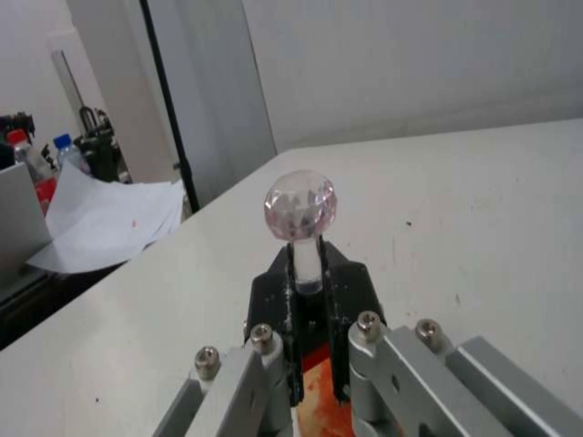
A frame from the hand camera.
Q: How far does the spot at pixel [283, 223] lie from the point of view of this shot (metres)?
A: 0.112 metres
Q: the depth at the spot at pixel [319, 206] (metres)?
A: 0.110 metres
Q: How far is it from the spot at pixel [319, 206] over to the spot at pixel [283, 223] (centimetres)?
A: 1.4 centimetres
